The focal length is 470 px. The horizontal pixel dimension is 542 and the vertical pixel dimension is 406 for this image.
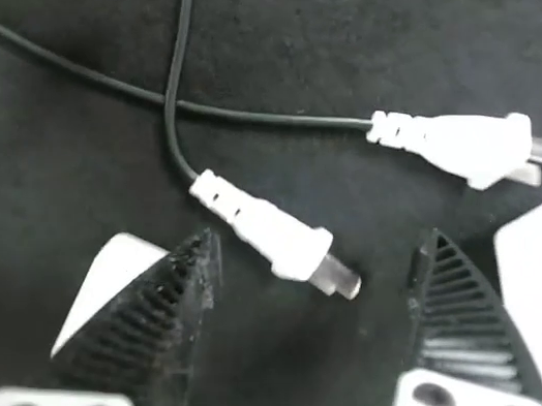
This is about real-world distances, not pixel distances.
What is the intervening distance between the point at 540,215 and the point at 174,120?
0.366ft

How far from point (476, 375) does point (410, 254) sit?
0.069 meters

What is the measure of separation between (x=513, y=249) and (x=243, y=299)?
8.1cm

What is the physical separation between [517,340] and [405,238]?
0.062m

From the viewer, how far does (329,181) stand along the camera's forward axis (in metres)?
0.146

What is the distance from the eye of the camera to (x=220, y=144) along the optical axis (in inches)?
5.46

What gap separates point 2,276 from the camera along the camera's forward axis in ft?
0.465

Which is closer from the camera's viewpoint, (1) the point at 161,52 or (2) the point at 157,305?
(2) the point at 157,305

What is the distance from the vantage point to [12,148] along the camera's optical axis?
132 mm

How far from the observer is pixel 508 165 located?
5.24 inches

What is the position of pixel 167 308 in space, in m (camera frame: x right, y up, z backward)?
(-0.023, -0.023, -0.102)

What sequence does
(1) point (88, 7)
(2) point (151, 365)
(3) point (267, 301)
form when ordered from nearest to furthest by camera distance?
1. (2) point (151, 365)
2. (1) point (88, 7)
3. (3) point (267, 301)

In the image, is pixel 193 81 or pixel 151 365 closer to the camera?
pixel 151 365

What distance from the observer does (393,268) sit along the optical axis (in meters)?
0.156

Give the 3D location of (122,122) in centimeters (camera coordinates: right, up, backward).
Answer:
(-4.3, 2.3, -13.4)

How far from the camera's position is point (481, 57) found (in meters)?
0.141

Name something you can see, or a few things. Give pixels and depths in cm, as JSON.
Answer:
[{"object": "loose two-prong plug", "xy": [270, 236], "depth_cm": 13.3}]

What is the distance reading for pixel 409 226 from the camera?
0.153 meters
